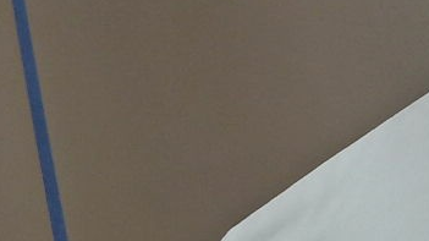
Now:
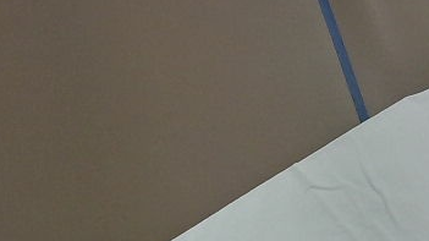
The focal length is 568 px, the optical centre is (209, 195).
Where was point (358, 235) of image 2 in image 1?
out of view
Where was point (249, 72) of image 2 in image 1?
out of view
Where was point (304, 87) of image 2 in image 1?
out of view
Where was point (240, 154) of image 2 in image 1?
[398, 61]
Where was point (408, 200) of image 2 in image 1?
out of view
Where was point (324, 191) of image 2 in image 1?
out of view
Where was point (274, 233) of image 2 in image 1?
out of view
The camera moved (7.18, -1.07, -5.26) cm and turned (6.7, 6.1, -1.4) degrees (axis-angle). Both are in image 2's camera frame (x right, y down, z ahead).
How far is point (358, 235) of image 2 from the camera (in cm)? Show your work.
Same point in image 1: out of view, so can't triangulate
Depth ≈ 49.3 cm
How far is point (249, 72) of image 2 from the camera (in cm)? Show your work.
Same point in image 1: out of view, so can't triangulate
Depth ≈ 53.8 cm
